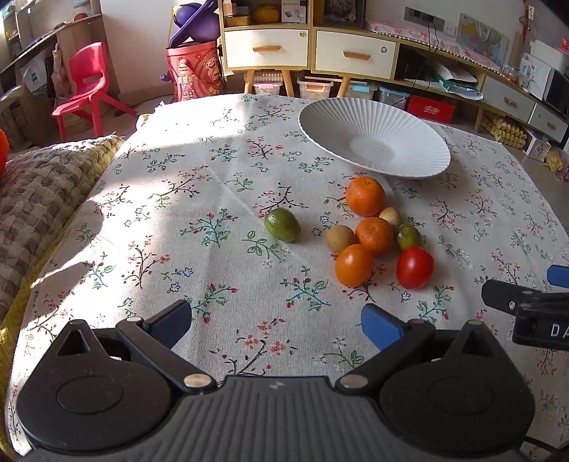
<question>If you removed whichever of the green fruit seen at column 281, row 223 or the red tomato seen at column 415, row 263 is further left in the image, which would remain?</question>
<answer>the red tomato</answer>
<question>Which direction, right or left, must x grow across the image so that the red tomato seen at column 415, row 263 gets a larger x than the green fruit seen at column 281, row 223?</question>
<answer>right</answer>
